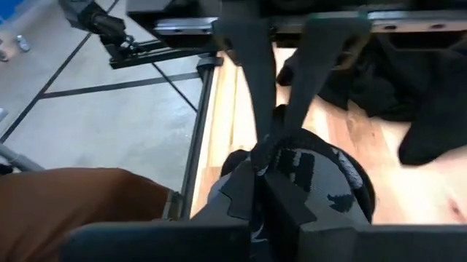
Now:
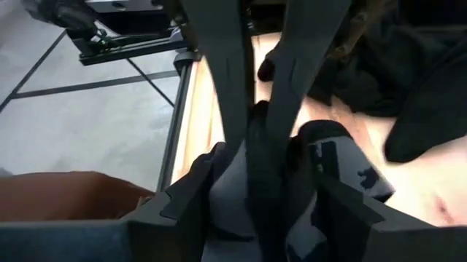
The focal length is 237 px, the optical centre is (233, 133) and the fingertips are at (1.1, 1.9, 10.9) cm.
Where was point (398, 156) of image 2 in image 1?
[413, 159]
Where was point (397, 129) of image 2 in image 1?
[411, 133]
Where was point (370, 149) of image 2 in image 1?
[385, 152]
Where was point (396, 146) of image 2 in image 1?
[410, 150]
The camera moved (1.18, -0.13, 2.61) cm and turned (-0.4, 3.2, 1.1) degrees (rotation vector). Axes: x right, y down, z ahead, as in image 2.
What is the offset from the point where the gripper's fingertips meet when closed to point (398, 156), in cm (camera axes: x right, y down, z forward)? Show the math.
In image 1: (413, 159)
Lens distortion: small
Without the rotation = (413, 159) rotated by (0.4, -3.2, -1.1) degrees = (393, 153)
Shift in x = 393 - 398 = -5 px, too small to triangulate
Depth by eye ~ 28.4 cm
Right of the camera ~ 20.0 cm
Down from the camera ~ 2.8 cm
From the fingertips = (right, down, depth) - fingertips = (20.0, 2.8, 28.4) - (1.1, 1.9, 10.9) = (18.9, 0.9, 17.5) cm
Between the fingers? no
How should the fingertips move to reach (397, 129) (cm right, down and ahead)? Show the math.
In image 1: (411, 133)
Lens distortion: small
Without the rotation = (411, 133) rotated by (0.4, -3.2, -1.1) degrees = (391, 128)
Shift in x = 391 - 397 = -6 px, too small to triangulate
Depth by eye ~ 29.4 cm
Right of the camera ~ 20.5 cm
Down from the camera ~ -0.5 cm
From the fingertips = (right, down, depth) - fingertips = (20.5, -0.5, 29.4) - (1.1, 1.9, 10.9) = (19.4, -2.4, 18.5) cm
Between the fingers? no
